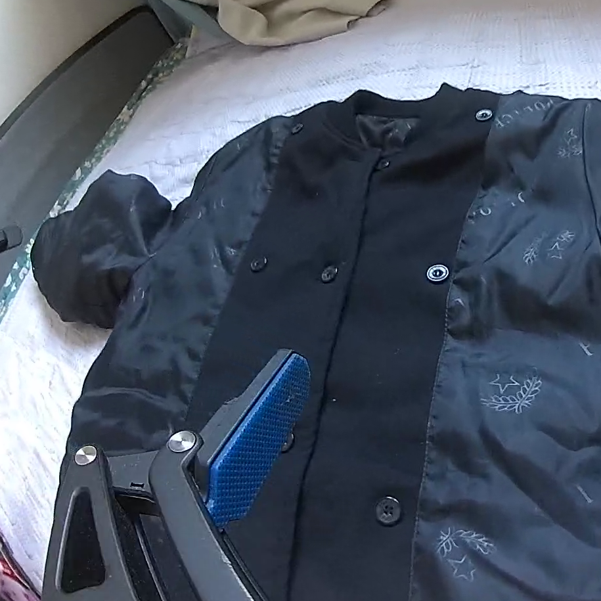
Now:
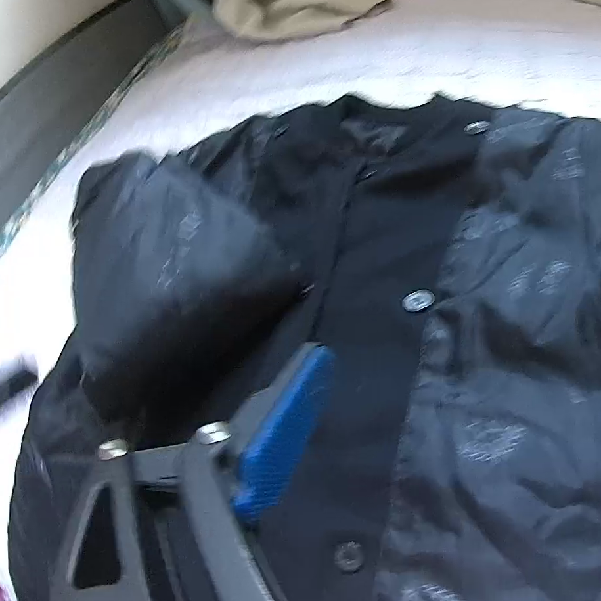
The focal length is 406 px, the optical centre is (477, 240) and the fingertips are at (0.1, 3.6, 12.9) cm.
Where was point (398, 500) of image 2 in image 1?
[432, 453]
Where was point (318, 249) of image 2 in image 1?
[342, 234]
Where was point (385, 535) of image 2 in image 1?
[421, 487]
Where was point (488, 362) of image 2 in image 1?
[505, 323]
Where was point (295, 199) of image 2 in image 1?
[316, 190]
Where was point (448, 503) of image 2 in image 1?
[478, 452]
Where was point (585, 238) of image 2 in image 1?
[589, 208]
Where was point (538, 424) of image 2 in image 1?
[554, 376]
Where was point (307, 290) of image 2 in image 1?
[335, 271]
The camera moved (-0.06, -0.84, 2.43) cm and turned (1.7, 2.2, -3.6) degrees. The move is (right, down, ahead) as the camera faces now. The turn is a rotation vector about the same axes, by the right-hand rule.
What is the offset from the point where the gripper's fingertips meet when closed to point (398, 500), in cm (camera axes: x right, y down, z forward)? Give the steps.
Same point in image 1: (432, 453)
Lens distortion: too large to triangulate
Estimated depth ~ 15.9 cm
Right of the camera ~ -3.7 cm
Down from the camera ~ 12.1 cm
Offset = (right, down, depth) - fingertips = (-3.7, 12.1, 15.9) - (0.1, 3.6, 12.9) = (-3.8, 8.5, 3.0) cm
Between the fingers? no
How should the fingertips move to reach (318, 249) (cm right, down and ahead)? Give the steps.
Same point in image 1: (342, 234)
Lens distortion: too large to triangulate
Estimated depth ~ 27.7 cm
Right of the camera ~ -11.5 cm
Down from the camera ~ 0.7 cm
Offset = (right, down, depth) - fingertips = (-11.5, 0.7, 27.7) - (0.1, 3.6, 12.9) = (-11.6, -2.9, 14.8) cm
Between the fingers? no
